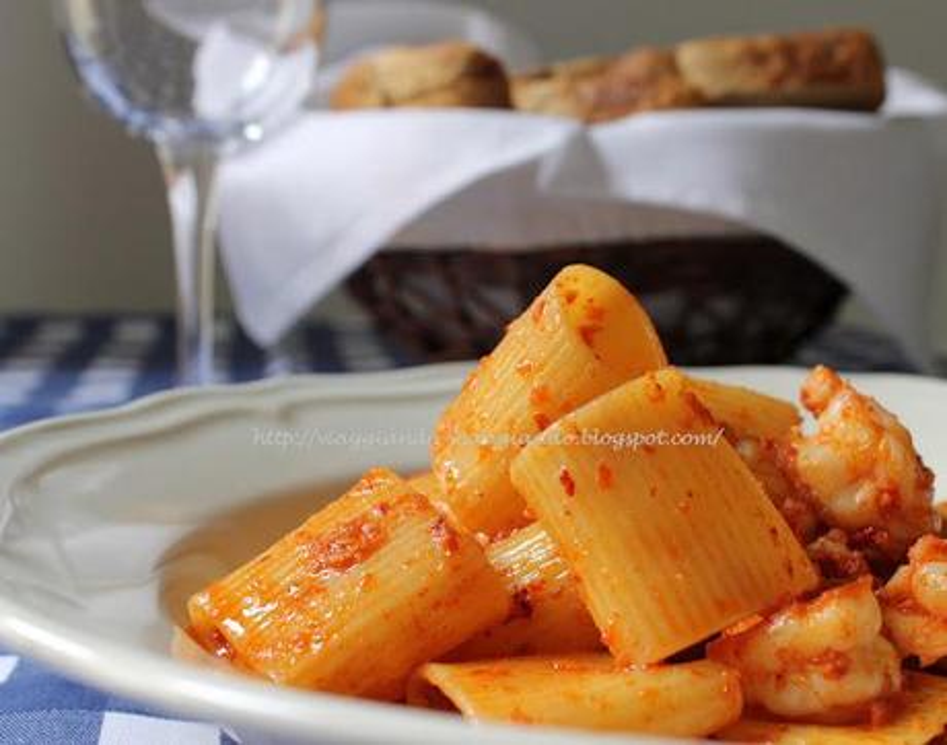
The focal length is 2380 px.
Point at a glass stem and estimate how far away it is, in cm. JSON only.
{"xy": [192, 254], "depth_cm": 75.1}
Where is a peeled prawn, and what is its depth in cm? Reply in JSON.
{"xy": [816, 657], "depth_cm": 37.9}
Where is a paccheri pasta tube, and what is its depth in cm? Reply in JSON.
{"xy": [585, 694], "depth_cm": 36.6}
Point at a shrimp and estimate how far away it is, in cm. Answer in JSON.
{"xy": [861, 468], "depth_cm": 42.3}
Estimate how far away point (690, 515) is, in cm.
38.6
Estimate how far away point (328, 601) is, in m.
0.393
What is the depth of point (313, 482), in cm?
50.6
